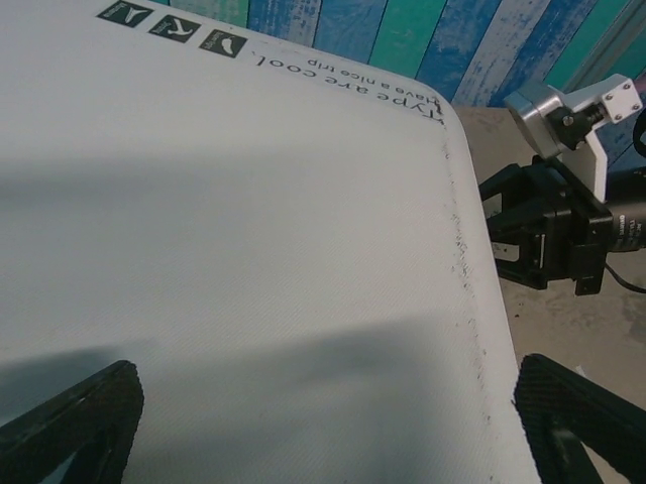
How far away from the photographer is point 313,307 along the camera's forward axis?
13.5cm

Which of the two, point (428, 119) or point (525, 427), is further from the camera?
point (428, 119)

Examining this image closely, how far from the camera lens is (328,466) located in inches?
4.29

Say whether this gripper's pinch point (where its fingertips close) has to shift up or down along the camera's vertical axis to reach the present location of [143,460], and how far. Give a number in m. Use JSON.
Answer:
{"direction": "down", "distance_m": 0.023}

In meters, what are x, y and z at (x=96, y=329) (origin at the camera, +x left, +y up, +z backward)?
(0.068, -0.026, -0.115)

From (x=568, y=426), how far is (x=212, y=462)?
0.280 ft

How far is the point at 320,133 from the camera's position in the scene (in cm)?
18.8

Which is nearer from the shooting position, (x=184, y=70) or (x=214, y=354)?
(x=214, y=354)

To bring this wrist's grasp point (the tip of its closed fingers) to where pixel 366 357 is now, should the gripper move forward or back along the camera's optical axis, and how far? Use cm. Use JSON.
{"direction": "forward", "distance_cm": 3.3}

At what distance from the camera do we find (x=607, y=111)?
228 millimetres

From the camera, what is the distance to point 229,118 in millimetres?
181

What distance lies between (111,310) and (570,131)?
26.0 cm

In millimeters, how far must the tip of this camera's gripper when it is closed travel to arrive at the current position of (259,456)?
33

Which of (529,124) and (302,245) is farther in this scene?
(529,124)

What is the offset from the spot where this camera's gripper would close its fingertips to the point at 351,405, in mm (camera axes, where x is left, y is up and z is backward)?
(-7, -16, -24)

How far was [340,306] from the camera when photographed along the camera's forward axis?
0.450 feet

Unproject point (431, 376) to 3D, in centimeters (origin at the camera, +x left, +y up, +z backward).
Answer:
(-3.5, -4.4, -12.9)

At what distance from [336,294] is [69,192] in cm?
10.2

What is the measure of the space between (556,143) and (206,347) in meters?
0.240

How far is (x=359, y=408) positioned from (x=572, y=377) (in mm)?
62

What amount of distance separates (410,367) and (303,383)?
0.036 meters

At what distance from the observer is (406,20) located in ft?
1.878

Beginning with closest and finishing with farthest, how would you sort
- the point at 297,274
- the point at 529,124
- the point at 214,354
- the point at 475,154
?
1. the point at 214,354
2. the point at 297,274
3. the point at 529,124
4. the point at 475,154

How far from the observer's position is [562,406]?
3.01 inches

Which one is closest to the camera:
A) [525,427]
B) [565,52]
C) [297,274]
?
[525,427]

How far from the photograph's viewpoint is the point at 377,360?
5.07 inches

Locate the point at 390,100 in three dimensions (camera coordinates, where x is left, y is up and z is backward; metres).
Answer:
(-0.037, 0.081, -0.223)
